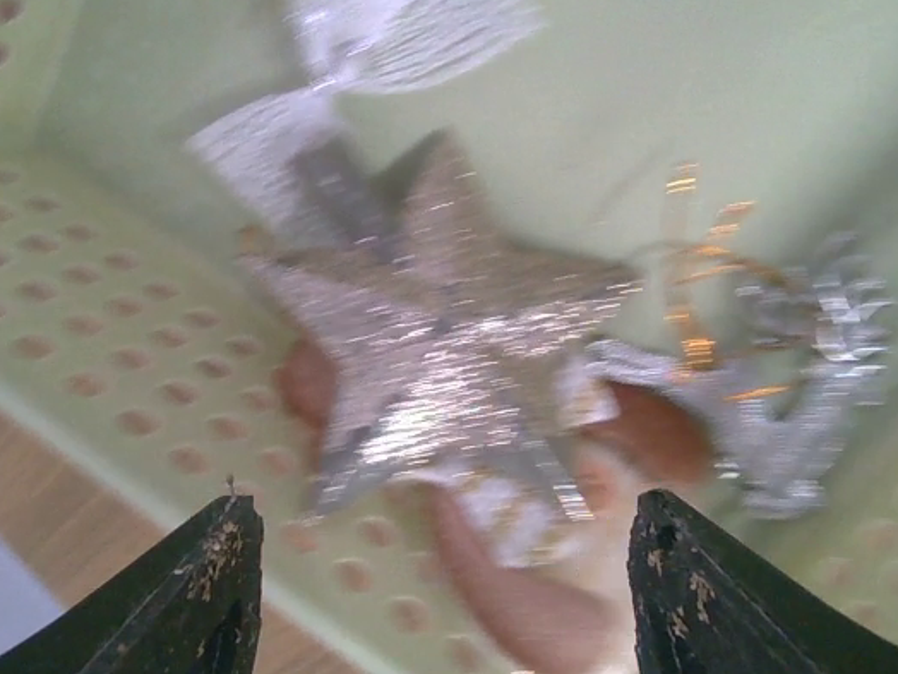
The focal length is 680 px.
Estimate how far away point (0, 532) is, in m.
0.27
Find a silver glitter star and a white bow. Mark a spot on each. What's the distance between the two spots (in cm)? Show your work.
Silver glitter star: at (448, 338), depth ≈ 16.2 cm
White bow: at (395, 12), depth ≈ 17.3 cm
Gap in the image plane ≈ 8.4 cm
Depth gap = 17.3 - 16.2 = 1.1 cm
Straight-line distance = √(gap in the image plane² + depth gap²) = √(8.4² + 1.1²) = 8.5 cm
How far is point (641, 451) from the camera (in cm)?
17.5
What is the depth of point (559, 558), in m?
0.15
